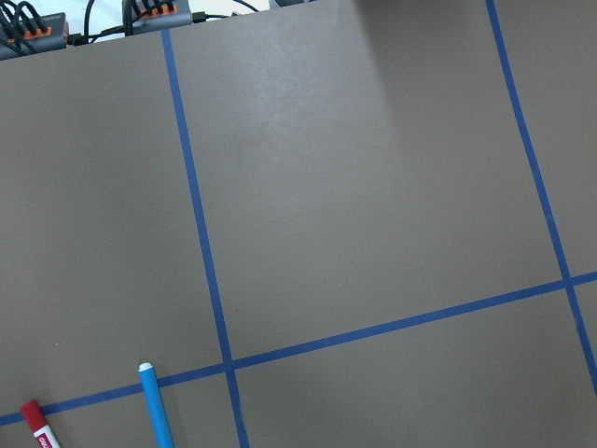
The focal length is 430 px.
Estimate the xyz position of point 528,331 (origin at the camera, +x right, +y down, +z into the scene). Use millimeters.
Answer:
(263, 125, 491)

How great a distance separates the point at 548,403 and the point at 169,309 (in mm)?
437

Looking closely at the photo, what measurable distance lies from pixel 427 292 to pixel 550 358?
15.9cm

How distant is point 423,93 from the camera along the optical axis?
1.707 feet

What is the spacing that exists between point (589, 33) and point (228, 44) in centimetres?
45.2

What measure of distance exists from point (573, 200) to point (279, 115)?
1.195 feet

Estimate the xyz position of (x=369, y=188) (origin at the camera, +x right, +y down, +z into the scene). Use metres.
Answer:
(0.083, -0.040, 0.504)

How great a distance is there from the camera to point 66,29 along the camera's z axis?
22.77 inches

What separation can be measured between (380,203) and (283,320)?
0.174 meters

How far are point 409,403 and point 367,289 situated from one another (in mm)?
132

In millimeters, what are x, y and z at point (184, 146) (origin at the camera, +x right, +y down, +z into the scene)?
(-133, -89, 500)

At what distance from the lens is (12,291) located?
472mm

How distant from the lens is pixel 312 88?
51.5cm

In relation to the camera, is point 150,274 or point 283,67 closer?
point 150,274

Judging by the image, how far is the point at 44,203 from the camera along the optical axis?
485 millimetres

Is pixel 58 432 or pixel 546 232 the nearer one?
pixel 58 432

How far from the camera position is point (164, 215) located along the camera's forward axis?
0.489 meters

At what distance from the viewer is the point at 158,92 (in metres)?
0.506

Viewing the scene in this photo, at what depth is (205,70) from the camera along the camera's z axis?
51.2 centimetres

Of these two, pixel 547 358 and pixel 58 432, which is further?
pixel 547 358

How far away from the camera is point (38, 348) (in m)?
0.466
